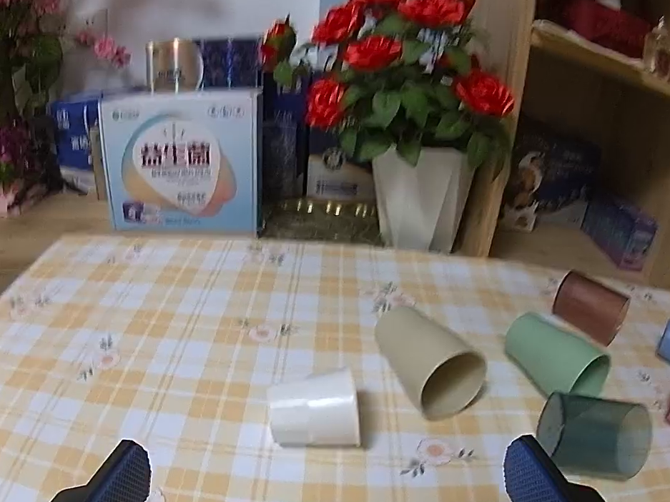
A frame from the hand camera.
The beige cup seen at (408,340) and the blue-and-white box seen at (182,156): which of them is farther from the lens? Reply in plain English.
Checking the beige cup seen at (408,340) against the blue-and-white box seen at (182,156), the farther from the camera turns out to be the blue-and-white box.

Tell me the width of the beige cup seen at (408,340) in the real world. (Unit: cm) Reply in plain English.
Width-wise, the beige cup seen at (408,340) comes in at 6.3 cm.

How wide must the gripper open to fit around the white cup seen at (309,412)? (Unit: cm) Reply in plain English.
From the image, the width of the white cup seen at (309,412) is estimated at 6.6 cm.

